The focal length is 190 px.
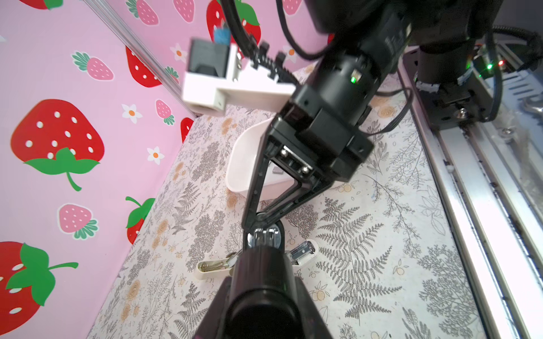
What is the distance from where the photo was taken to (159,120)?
2.391 ft

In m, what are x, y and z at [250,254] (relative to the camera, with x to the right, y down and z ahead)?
(-0.006, 0.031, 0.083)

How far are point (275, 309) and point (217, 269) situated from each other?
27.7cm

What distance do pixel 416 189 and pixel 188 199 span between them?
1.655 ft

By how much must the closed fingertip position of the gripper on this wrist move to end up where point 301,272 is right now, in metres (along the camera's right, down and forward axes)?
(0.056, 0.081, 0.187)

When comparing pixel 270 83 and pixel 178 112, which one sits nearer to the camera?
pixel 270 83

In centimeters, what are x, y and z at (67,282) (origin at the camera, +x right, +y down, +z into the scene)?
(-48.2, 24.0, 46.4)

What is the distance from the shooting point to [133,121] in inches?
25.56

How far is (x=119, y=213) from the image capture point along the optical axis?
57.7 centimetres

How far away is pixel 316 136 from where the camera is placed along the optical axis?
0.409ft

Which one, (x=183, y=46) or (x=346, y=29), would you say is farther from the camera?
(x=183, y=46)

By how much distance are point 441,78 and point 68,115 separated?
834mm

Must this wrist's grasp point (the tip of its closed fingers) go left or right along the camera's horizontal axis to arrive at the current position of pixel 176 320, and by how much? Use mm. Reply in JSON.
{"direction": "left", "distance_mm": 160}

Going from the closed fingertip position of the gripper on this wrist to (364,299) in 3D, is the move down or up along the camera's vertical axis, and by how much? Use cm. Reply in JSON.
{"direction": "down", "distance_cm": 8.6}

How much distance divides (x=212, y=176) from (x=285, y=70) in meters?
0.418

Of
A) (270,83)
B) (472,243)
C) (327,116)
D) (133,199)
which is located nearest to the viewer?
(327,116)

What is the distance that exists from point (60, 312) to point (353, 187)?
0.701m

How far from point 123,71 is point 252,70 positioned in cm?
72.9

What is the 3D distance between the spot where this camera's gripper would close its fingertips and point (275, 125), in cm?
9.7

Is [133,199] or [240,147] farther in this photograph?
[133,199]

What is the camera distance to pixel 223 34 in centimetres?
14.4

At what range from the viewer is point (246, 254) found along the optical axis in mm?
84

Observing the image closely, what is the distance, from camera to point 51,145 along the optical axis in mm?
477

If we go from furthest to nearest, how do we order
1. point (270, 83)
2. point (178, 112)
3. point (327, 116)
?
1. point (178, 112)
2. point (270, 83)
3. point (327, 116)

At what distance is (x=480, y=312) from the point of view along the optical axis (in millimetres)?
181

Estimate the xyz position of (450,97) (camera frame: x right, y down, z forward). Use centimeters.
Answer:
(28.0, -11.2, 28.4)

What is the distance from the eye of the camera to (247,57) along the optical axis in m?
0.145
